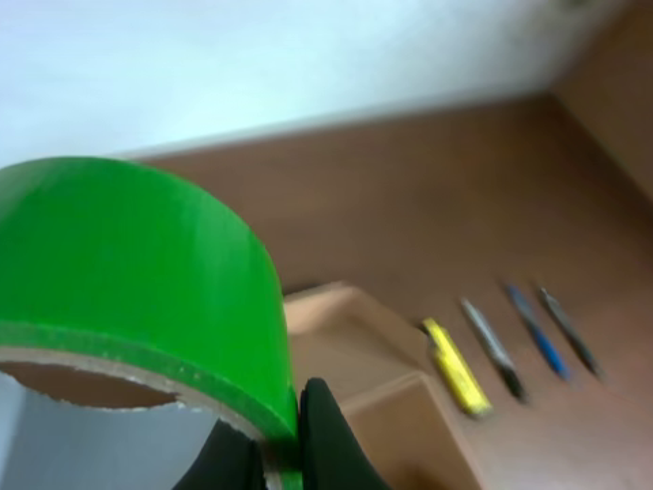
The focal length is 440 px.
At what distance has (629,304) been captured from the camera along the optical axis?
0.691 metres

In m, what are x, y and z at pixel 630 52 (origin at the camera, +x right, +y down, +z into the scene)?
(0.526, -0.334, 0.809)

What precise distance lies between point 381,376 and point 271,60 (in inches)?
15.96

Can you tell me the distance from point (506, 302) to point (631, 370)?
190mm

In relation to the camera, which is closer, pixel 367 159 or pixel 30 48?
pixel 30 48

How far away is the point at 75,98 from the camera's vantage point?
46.8 centimetres

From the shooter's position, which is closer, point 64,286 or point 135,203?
point 64,286

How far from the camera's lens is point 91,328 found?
0.188 feet

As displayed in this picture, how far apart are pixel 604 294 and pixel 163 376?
0.764 m

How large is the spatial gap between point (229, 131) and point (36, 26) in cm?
28.5

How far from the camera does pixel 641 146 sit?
0.836 metres

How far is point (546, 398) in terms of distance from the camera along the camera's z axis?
1.863ft

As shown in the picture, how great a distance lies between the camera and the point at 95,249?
0.068 m

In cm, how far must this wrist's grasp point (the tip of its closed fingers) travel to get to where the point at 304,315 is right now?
41.2

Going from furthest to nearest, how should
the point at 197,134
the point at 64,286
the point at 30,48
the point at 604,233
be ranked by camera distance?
the point at 604,233 > the point at 197,134 > the point at 30,48 > the point at 64,286

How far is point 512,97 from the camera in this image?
2.921 feet

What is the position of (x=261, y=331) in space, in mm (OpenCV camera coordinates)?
(-12, 16, 83)

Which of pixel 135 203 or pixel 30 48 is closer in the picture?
pixel 135 203

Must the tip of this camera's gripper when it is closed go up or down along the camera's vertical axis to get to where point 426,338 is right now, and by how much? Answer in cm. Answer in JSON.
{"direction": "down", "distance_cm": 7.9}

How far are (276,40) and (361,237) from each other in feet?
0.900

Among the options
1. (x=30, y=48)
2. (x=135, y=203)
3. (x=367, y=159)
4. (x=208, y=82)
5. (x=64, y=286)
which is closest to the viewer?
(x=64, y=286)

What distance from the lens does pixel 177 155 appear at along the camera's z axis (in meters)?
0.593

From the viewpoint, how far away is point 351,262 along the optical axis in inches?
23.14

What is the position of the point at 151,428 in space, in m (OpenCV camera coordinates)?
(-0.052, 0.054, 0.125)

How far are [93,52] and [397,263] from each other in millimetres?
439

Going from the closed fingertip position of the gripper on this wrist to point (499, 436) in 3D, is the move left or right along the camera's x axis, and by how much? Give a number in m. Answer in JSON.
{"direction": "right", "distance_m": 0.208}

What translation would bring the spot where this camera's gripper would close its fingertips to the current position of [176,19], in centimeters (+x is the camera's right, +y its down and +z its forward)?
(-14.9, -27.1, 35.7)
